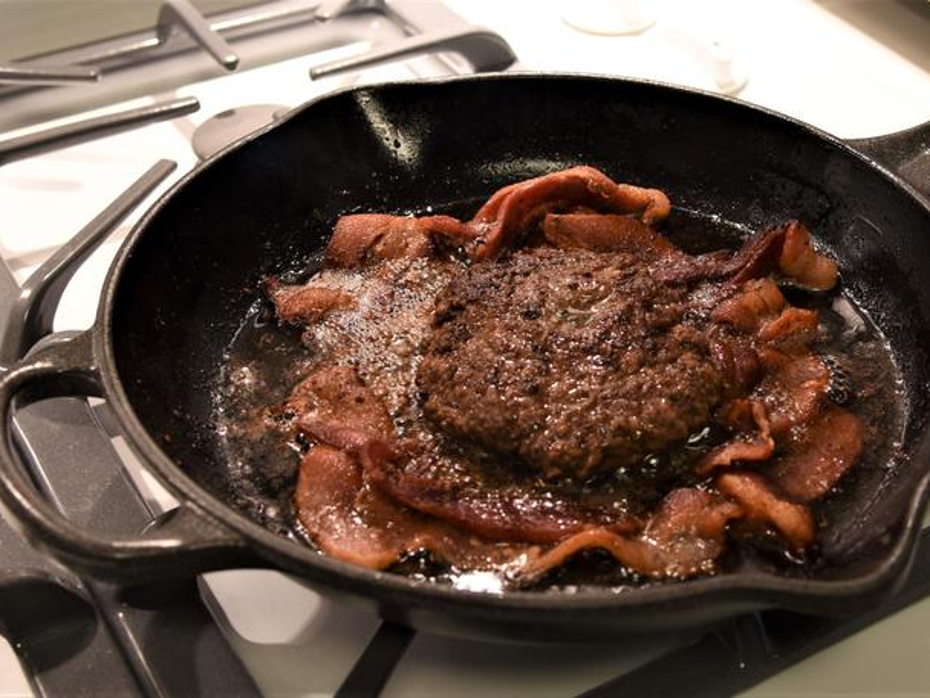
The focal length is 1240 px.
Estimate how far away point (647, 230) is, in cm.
49.7
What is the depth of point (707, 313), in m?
0.454
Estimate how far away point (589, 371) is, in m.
0.409
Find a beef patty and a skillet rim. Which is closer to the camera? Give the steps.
Beef patty: pixel (569, 362), depth: about 41.2 cm
Skillet rim: pixel (583, 599), depth: about 31.8 cm
Compare the depths: 31.8 < 41.2
Answer: skillet rim
